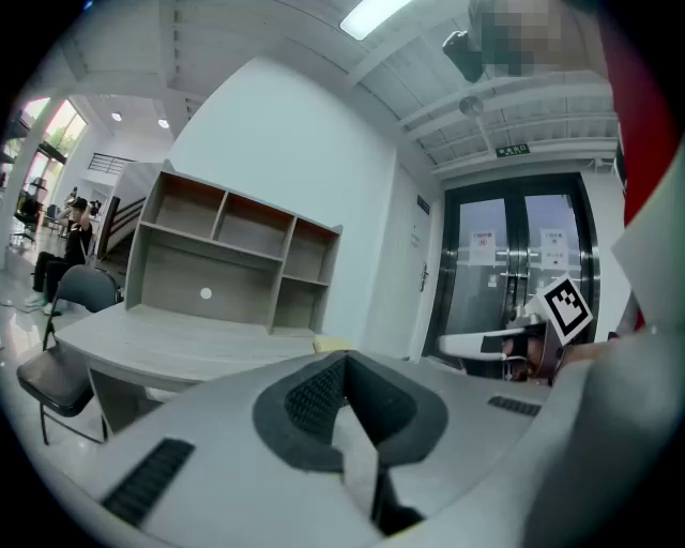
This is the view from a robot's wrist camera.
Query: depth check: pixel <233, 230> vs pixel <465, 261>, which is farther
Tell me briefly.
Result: That's pixel <465, 261>.
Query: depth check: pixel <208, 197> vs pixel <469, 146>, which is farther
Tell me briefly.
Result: That's pixel <469, 146>.
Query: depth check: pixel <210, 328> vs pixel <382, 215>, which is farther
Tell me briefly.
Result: That's pixel <382, 215>.
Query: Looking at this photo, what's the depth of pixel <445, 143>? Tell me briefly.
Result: 140.9 centimetres, roughly.
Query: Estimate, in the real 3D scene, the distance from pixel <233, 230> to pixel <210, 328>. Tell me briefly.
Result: roughly 41.3 centimetres
